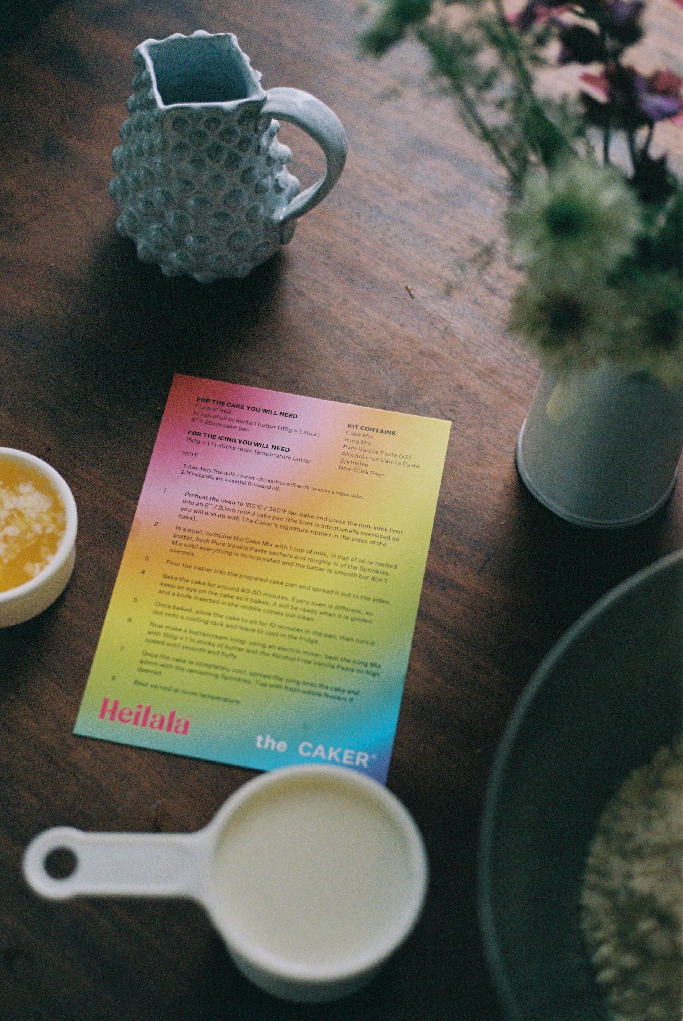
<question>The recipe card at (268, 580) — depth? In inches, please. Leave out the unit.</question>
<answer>24</answer>
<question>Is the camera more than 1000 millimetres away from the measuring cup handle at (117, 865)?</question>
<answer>no</answer>
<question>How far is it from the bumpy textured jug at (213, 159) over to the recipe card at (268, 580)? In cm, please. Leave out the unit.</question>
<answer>21</answer>
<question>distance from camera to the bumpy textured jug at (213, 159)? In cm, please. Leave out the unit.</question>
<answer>60</answer>
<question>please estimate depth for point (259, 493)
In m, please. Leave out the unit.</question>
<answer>0.63</answer>
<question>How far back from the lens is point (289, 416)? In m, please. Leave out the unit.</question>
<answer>0.65</answer>
